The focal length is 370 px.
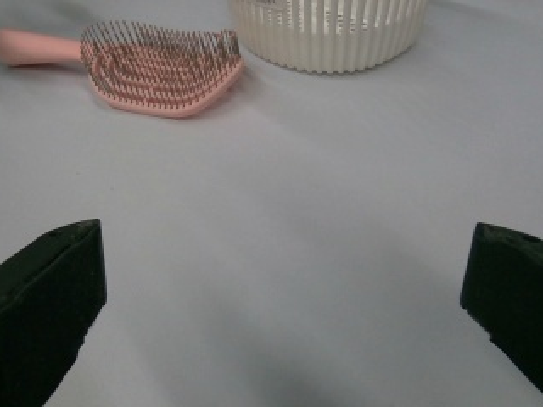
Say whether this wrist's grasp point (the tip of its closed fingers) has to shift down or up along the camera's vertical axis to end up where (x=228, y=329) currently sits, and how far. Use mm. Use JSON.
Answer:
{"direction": "down", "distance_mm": 47}

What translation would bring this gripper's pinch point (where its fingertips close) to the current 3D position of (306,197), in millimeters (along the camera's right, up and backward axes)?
(17, 10, -83)

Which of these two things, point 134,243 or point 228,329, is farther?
point 134,243

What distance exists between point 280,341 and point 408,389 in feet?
0.161

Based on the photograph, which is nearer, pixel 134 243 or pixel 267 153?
pixel 134 243

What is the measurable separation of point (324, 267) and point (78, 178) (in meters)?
0.154

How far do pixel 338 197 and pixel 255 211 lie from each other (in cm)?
4.4

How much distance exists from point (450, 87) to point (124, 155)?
21.2 cm

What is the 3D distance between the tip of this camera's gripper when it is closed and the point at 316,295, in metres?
0.062

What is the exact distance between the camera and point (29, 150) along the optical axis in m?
0.236

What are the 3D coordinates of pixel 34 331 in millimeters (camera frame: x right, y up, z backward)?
(-39, -21, -57)

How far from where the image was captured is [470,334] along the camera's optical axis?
14.8 centimetres

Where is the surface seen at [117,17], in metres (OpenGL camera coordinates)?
(-0.148, 0.180, -0.344)

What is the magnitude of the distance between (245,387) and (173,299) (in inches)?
1.96

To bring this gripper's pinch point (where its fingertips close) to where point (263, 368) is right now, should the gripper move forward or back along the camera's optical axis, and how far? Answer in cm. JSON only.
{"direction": "forward", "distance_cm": 3.1}

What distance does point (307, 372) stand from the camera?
0.468 ft

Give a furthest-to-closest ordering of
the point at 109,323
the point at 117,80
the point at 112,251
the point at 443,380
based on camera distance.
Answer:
the point at 117,80, the point at 112,251, the point at 109,323, the point at 443,380

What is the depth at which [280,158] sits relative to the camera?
0.704 ft

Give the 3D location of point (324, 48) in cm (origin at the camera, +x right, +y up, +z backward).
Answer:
(3.4, 10.1, -24.3)

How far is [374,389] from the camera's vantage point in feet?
0.451

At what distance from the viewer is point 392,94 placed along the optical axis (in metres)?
0.243

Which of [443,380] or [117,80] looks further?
[117,80]

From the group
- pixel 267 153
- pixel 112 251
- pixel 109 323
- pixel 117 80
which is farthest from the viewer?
pixel 117 80

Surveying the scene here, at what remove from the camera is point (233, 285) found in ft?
0.548

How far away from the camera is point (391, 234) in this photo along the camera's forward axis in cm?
17.8

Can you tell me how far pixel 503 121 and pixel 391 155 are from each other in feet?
0.231

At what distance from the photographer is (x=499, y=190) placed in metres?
0.190
